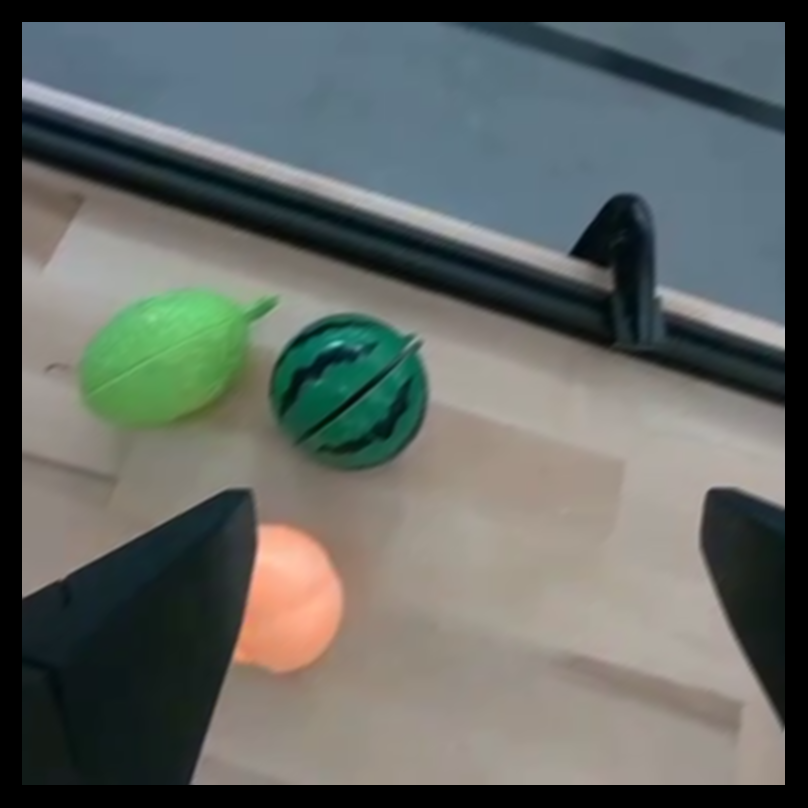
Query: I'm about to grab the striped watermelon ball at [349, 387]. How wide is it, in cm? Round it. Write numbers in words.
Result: Six centimetres
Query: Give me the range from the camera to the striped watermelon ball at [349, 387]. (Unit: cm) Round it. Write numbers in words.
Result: Twenty-five centimetres
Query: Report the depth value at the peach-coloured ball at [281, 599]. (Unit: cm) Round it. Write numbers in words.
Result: Twenty-four centimetres
